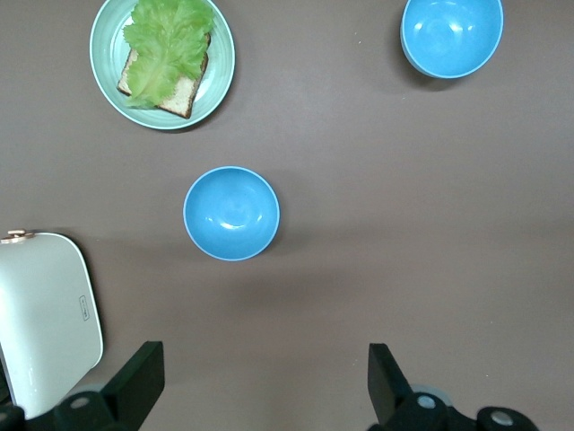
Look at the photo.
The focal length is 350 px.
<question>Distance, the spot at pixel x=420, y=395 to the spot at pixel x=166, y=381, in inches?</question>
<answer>22.8 in</answer>
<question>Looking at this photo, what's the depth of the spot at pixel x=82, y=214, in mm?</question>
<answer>535 mm</answer>
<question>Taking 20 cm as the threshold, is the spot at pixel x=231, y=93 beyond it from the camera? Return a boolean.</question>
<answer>true</answer>
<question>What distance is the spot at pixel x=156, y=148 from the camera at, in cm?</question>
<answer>52.1 cm</answer>
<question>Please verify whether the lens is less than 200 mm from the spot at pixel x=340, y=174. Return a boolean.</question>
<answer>false</answer>
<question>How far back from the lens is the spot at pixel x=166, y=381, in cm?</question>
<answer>58.3 cm</answer>
